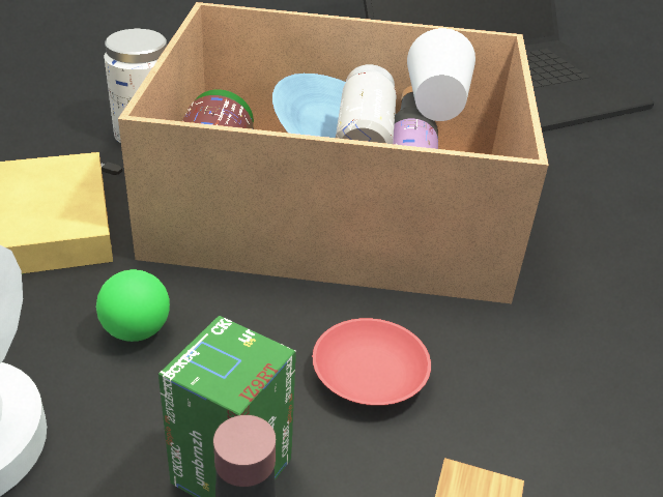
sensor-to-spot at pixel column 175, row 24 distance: 134 cm
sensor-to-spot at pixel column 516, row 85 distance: 91 cm
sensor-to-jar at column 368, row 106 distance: 82 cm
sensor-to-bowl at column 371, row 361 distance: 74 cm
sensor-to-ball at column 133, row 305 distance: 71 cm
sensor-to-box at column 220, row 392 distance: 54 cm
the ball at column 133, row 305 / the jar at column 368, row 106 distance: 31 cm
